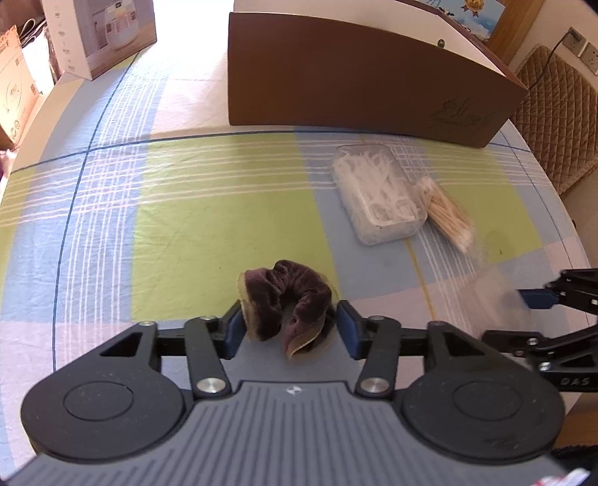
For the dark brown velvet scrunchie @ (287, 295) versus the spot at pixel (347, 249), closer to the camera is the dark brown velvet scrunchie @ (287, 295).
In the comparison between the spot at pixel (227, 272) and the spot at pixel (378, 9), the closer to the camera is the spot at pixel (227, 272).
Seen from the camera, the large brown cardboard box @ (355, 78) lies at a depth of 214 millimetres.
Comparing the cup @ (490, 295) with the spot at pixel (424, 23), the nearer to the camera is the cup @ (490, 295).
